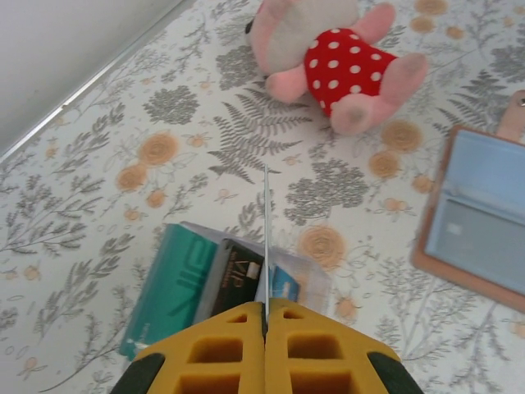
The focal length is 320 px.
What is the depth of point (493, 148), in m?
0.296
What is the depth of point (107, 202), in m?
0.316
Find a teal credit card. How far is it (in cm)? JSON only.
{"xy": [166, 305], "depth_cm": 20.7}
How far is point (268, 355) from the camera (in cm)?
6.2
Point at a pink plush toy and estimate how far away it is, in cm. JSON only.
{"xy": [312, 44], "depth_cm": 30.8}
